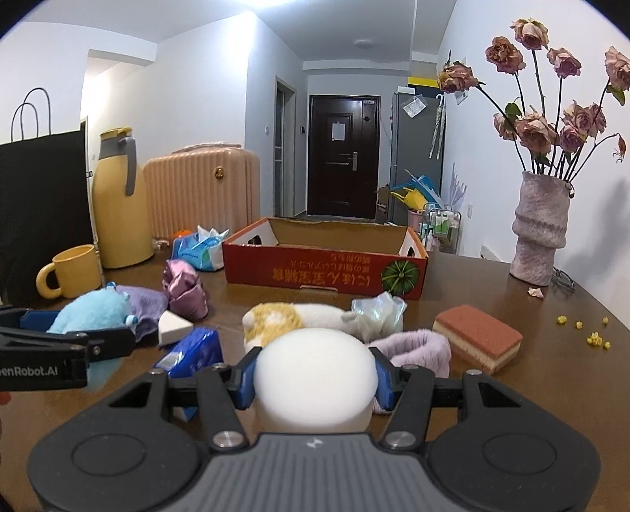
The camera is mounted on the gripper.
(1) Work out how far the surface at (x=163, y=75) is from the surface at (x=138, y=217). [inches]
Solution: roughly 130.9 in
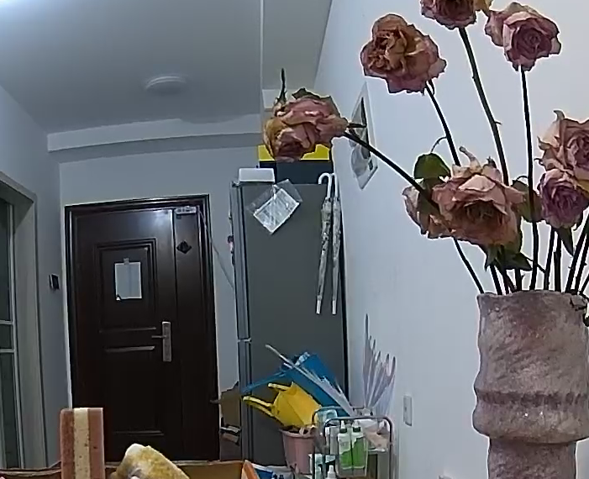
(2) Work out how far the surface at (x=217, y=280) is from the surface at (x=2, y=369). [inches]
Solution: roughly 74.8 in
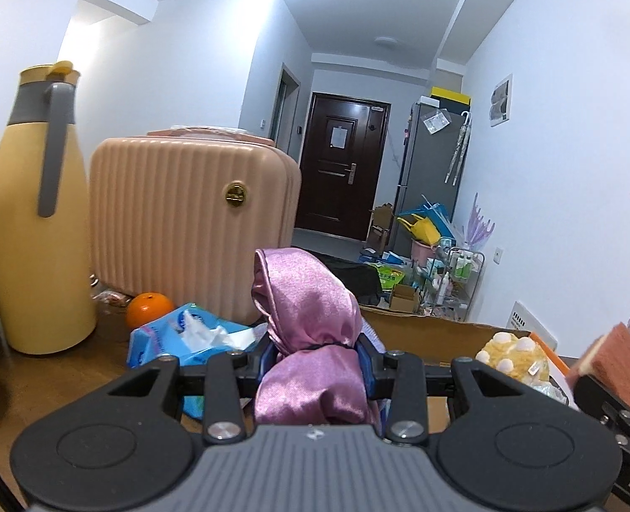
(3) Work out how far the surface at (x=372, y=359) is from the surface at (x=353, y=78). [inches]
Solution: roughly 190.5 in
